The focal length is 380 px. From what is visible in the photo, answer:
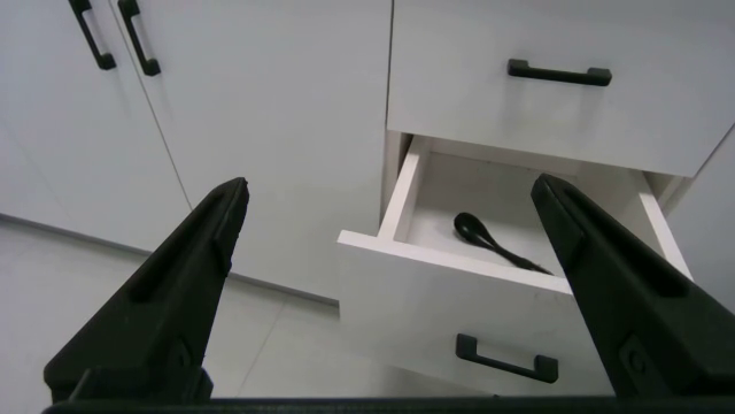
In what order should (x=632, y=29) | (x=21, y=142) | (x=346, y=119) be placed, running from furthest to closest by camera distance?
(x=21, y=142) → (x=346, y=119) → (x=632, y=29)

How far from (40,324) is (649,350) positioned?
108.6 cm

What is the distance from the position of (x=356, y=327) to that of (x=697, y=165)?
0.435 metres

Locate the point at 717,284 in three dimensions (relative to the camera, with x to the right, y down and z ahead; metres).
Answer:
(0.486, 0.095, 0.513)

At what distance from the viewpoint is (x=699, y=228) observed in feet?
1.543

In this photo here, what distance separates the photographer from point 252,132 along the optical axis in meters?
0.555

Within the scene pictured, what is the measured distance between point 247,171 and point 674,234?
2.003ft

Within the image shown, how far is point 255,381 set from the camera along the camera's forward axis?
761 mm

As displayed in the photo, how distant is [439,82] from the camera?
441 mm

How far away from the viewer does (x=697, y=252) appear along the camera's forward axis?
1.614ft

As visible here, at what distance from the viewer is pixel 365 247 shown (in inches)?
13.12

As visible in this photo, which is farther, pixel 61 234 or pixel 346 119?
pixel 61 234

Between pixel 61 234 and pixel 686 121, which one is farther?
pixel 61 234

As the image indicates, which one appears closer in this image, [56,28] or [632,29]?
[632,29]

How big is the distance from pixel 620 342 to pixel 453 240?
0.500m

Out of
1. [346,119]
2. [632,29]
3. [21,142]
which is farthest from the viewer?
[21,142]

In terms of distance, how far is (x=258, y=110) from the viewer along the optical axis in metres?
0.527

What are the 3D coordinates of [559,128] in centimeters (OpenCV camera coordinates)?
(23.0, -10.2, 43.9)

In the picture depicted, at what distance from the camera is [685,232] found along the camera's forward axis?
480 millimetres

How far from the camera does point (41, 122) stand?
660mm

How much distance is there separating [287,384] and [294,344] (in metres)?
0.080

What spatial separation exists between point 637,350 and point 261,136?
538 mm

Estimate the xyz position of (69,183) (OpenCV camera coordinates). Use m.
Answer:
(-0.588, -0.063, 0.749)
